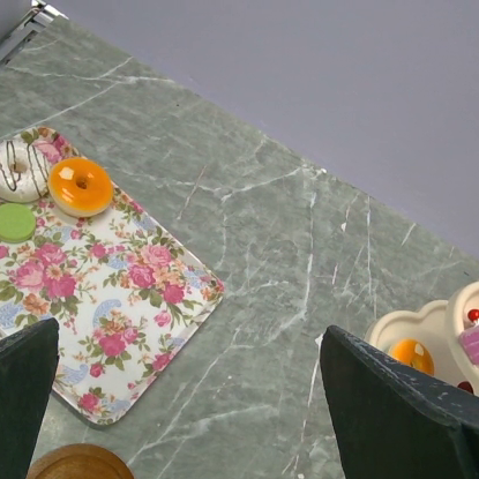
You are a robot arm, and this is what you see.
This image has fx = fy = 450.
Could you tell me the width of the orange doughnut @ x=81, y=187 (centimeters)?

roughly 6.8 cm

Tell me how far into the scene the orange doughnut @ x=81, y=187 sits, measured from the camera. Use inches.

roughly 19.7 in

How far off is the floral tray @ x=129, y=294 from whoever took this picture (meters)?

roughly 0.489 m

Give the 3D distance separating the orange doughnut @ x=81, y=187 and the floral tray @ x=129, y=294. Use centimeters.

roughly 13.1 cm

